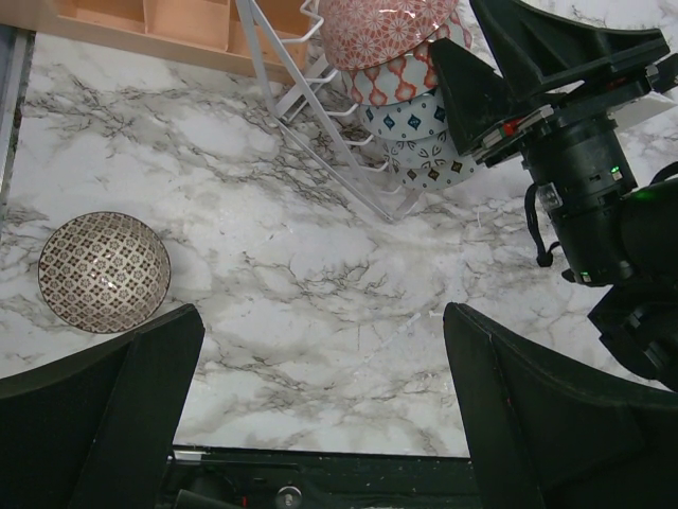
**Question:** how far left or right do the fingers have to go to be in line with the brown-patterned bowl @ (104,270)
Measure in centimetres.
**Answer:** 24.2 centimeters left.

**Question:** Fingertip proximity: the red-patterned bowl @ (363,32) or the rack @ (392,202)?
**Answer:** The red-patterned bowl.

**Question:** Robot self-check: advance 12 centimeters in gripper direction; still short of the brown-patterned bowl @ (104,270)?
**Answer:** Yes.

